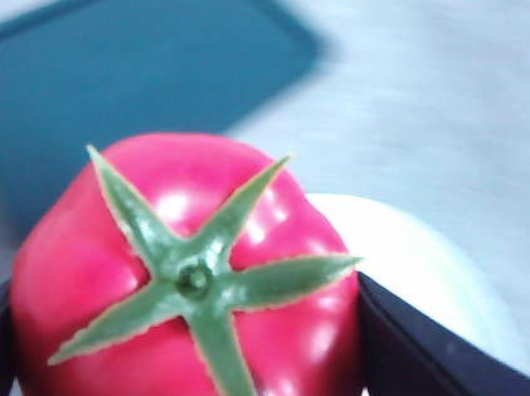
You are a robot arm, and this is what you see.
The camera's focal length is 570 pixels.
Question: Tell me the gap between the fingertips and the tomato at (x=186, y=356). Tell me briefly.
Answer: About 22mm straight-line.

